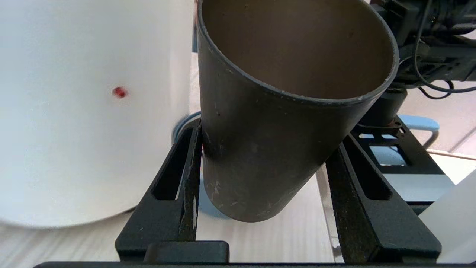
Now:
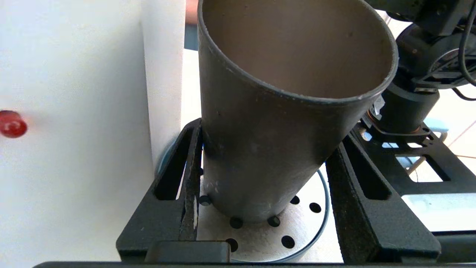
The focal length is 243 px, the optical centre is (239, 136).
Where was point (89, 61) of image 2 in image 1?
[145, 66]
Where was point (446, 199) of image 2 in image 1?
[404, 179]
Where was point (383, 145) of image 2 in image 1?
[360, 136]
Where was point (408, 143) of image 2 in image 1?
[382, 135]
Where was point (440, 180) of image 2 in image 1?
[404, 165]
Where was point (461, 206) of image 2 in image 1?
[415, 184]
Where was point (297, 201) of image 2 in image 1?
hidden
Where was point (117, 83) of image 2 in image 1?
[156, 77]
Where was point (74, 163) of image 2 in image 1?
[132, 119]
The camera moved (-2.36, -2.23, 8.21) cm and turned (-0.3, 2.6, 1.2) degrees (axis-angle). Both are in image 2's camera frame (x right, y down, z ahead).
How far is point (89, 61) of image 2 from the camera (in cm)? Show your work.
Same point in image 1: (145, 66)
Lens distortion: small
With the camera's turn undone = (145, 66) rotated by (0.3, -2.6, -1.2) degrees = (130, 65)
Parallax in x = 130 - 89 = 41 px
Pixels from centre = 130 - 239 = -109 px
Depth = (focal length · move right - pixels from centre · move ahead) / parallax = (243 · (-2.36) - (-109) · 8.21) / 41 = (-573.48 - (-894.89)) / 41 = 321.41 / 41 = 7.8 cm
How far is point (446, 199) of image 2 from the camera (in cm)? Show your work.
Same point in image 1: (404, 179)
Lens distortion: small
With the camera's turn undone = (404, 179) rotated by (0.3, -2.6, -1.2) degrees = (389, 173)
Parallax in x = 389 - 446 = -57 px
Pixels from centre = 389 - 239 = 150 px
Depth = (focal length · move right - pixels from centre · move ahead) / parallax = (243 · (-2.36) - 150 · 8.21) / (-57) = (-573.48 - 1231.5) / (-57) = -1804.98 / (-57) = 31.7 cm
